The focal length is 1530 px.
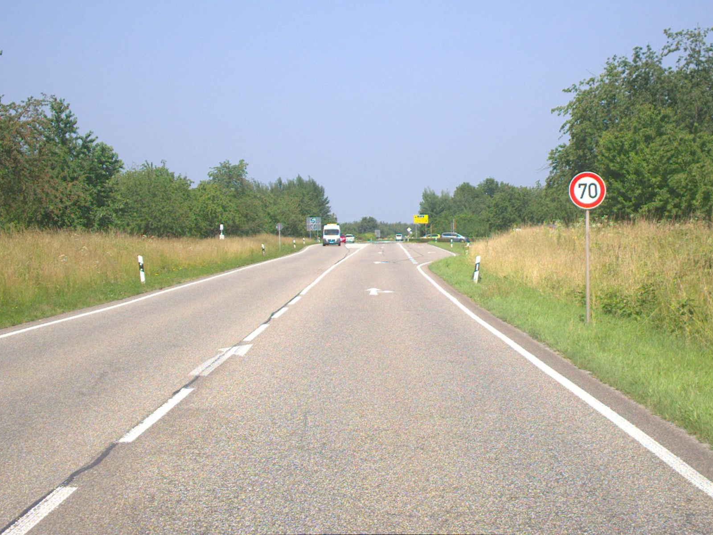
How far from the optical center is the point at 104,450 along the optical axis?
11.3 m

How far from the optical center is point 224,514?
8.66 metres

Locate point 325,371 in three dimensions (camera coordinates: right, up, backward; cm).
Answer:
(-37, -121, -1795)

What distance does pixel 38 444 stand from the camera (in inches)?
456

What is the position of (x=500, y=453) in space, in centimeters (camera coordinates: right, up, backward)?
(103, -131, -1087)

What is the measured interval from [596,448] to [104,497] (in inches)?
151

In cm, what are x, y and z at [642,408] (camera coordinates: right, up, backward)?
(259, -127, -1379)

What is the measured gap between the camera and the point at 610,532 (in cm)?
808

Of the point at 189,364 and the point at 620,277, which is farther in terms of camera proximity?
the point at 620,277

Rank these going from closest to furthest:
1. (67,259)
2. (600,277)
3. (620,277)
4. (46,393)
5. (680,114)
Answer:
1. (46,393)
2. (620,277)
3. (600,277)
4. (67,259)
5. (680,114)

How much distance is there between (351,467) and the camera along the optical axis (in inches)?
408

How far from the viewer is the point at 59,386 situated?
1622cm

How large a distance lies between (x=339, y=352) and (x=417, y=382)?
440cm

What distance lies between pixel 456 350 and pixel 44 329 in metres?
8.08

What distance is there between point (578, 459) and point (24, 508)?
153 inches

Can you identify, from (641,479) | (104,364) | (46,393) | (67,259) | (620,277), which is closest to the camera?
(641,479)

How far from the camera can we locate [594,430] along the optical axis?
1217 cm

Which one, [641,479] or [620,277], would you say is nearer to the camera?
[641,479]

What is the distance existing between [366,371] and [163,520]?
9465 millimetres

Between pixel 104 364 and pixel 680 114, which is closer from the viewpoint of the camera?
pixel 104 364

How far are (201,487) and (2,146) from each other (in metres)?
62.9

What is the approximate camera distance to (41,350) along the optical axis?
21102mm

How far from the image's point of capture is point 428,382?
1632cm
